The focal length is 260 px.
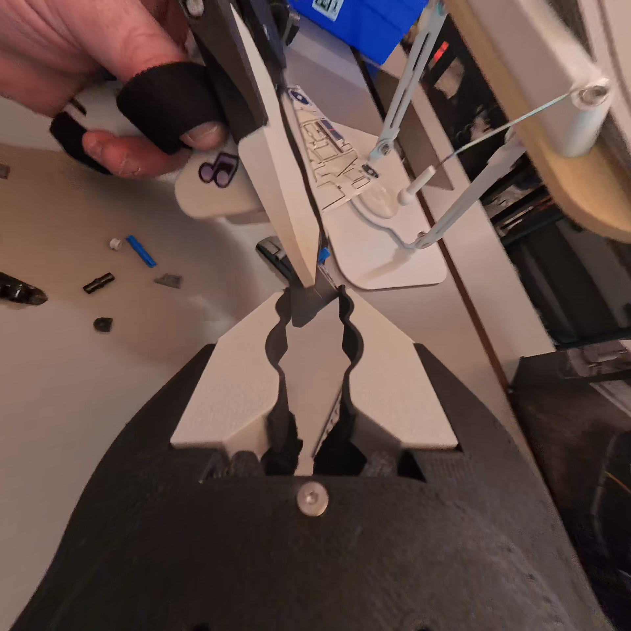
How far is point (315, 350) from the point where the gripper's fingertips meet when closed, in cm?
7.5

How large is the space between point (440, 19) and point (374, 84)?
252 millimetres

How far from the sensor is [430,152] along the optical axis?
1.461 feet

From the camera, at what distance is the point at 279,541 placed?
44 millimetres

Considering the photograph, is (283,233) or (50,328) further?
(50,328)

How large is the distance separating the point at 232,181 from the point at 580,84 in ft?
0.549

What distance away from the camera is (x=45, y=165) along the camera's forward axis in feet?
0.555

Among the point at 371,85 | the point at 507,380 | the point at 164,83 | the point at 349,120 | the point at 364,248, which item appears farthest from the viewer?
the point at 371,85

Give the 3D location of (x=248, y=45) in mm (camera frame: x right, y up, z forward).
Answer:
(-24, 98, 96)

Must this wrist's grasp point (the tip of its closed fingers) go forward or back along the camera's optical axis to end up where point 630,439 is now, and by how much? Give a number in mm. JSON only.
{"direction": "forward", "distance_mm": 81}

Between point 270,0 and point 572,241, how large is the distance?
110.5 centimetres

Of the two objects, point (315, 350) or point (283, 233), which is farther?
point (315, 350)

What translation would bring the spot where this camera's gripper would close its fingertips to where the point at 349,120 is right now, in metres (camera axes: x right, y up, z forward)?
(0.046, 0.252, 0.210)

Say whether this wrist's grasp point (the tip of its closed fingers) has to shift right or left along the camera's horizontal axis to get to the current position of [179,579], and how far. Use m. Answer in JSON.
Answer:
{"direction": "left", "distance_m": 0.021}

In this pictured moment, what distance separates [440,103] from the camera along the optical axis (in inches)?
77.25

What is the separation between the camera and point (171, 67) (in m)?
0.093

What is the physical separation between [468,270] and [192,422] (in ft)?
1.312

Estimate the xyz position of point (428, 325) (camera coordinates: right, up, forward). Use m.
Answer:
(0.123, -0.011, 0.289)

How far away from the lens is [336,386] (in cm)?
21.1

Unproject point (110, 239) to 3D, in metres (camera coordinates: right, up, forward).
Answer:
(-0.133, 0.049, 0.172)

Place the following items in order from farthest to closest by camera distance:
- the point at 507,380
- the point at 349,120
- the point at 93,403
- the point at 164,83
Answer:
1. the point at 349,120
2. the point at 507,380
3. the point at 93,403
4. the point at 164,83

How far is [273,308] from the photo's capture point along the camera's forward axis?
0.113 metres

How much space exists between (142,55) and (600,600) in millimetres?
531

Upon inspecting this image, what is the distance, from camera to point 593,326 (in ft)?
2.915

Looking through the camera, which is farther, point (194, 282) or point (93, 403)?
point (194, 282)

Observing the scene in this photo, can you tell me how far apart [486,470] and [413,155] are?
0.470 m

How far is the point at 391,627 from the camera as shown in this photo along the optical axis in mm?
36
